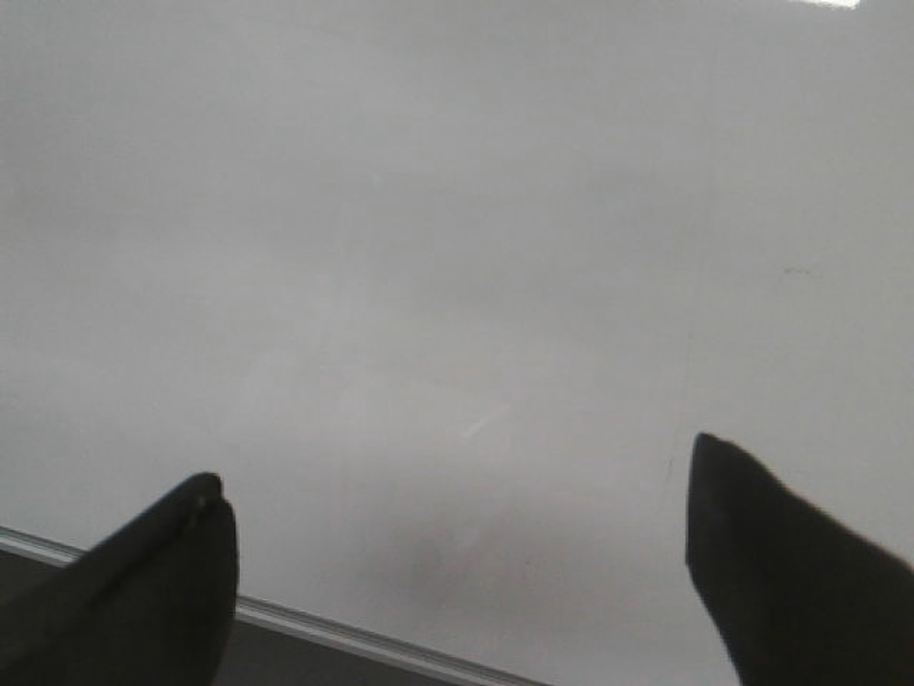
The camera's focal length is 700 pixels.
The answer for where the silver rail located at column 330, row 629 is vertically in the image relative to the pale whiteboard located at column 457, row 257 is down.
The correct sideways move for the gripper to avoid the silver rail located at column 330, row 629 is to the right.
